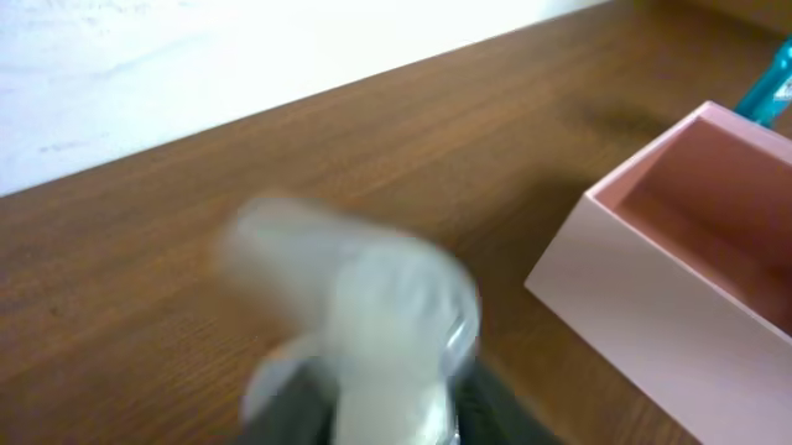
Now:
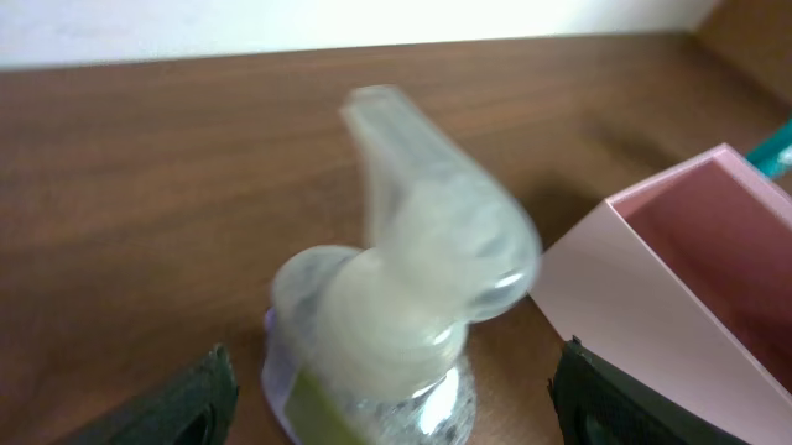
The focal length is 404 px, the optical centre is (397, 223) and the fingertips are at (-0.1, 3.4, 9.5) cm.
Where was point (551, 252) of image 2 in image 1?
[549, 251]
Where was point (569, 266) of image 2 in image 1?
[569, 261]
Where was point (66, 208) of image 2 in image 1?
[73, 314]
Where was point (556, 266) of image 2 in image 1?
[555, 264]
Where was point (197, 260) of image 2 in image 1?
[202, 337]
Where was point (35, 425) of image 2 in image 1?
out of view
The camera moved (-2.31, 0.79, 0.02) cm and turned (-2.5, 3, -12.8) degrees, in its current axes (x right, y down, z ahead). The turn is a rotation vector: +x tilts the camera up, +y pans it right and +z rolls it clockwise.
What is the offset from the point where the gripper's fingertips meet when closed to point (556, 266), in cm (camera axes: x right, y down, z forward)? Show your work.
Match in image 1: (555, 264)
Lens distortion: small
Without the rotation = (555, 264) rotated by (2.5, -3, 12.8) degrees = (520, 277)
Shift in x = 520 - 556 = -36 px
Pixels from centre = 520 - 397 = 123 px
Depth = (focal length × move right - pixels from centre × move ahead) / shift = (404 × (-2.31) - 123 × 0.02) / (-36) = (-933.24 - 2.46) / (-36) = -935.7 / (-36) = 26.0 cm
Right of the camera = (x - centre x) × depth / focal length = (556 - 397) × 26.0 / 404 = 10.2 cm
Down from the camera = (y - centre y) × depth / focal length = (266 - 223) × 26.0 / 404 = 2.8 cm
From the fingertips = (right, down, depth) - fingertips = (10.2, 2.8, 26.0) - (-0.1, 3.4, 9.5) = (10.3, -0.6, 16.5) cm
Between the fingers? no
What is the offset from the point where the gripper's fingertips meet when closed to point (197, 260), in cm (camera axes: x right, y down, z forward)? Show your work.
Match in image 1: (202, 337)
Lens distortion: small
Without the rotation = (202, 337) rotated by (2.5, -3, 12.8) degrees = (158, 272)
Shift in x = 158 - 197 = -39 px
Pixels from centre = 158 - 397 = -239 px
Depth = (focal length × move right - pixels from centre × move ahead) / shift = (404 × (-2.31) - (-239) × 0.02) / (-39) = (-933.24 - (-4.78)) / (-39) = -928.46 / (-39) = 23.8 cm
Right of the camera = (x - centre x) × depth / focal length = (197 - 397) × 23.8 / 404 = -11.8 cm
Down from the camera = (y - centre y) × depth / focal length = (260 - 223) × 23.8 / 404 = 2.2 cm
From the fingertips = (right, down, depth) - fingertips = (-11.8, 2.2, 23.8) - (-0.1, 3.4, 9.5) = (-11.7, -1.2, 14.3) cm
Between the fingers? no
